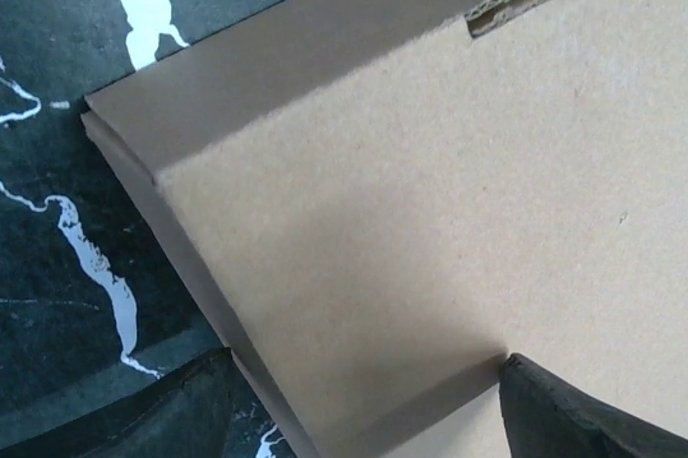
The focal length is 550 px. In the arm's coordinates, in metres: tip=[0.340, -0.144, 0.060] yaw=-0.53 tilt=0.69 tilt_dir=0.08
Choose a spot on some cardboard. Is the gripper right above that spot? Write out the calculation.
Cardboard: pixel (434, 197)
Where the gripper would land: (365, 360)
Offset right in the picture ~ 0.004 m
Offset up in the picture ~ 0.051 m
Picture right, in the arm's axes = (cos(yaw), sin(yaw)) = (cos(-0.53), sin(-0.53)) = (0.863, -0.506)
Picture up, in the arm's axes = (-sin(yaw), cos(yaw)) = (0.506, 0.863)
Move = offset right * picture right + offset up * picture up = 0.004 * (0.863, -0.506) + 0.051 * (0.506, 0.863) = (0.029, 0.042) m
Target = tip + move = (0.340, -0.144) + (0.029, 0.042) = (0.369, -0.102) m
Length of the move = sqrt(0.029**2 + 0.042**2) = 0.051 m
Lined up (within 0.02 m)? 0.051 >= 0.02, so no
